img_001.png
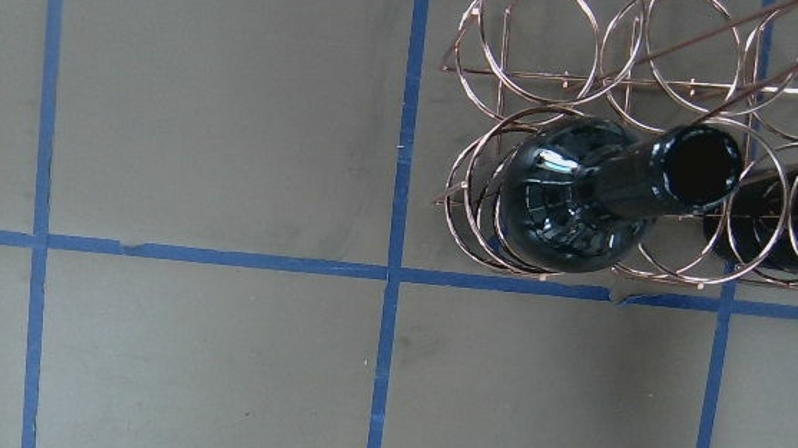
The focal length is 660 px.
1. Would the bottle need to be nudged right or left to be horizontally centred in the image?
left
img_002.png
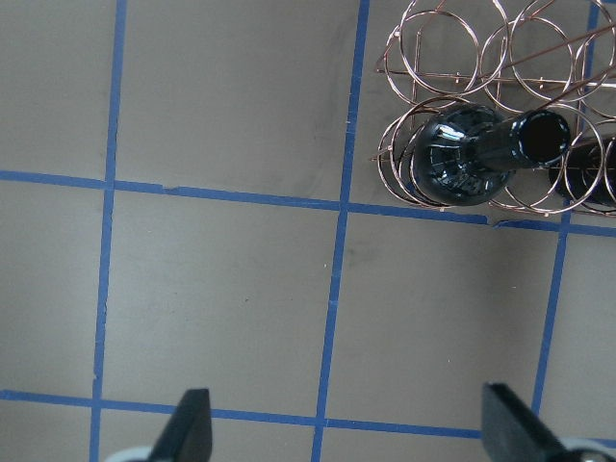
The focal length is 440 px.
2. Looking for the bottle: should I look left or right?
right
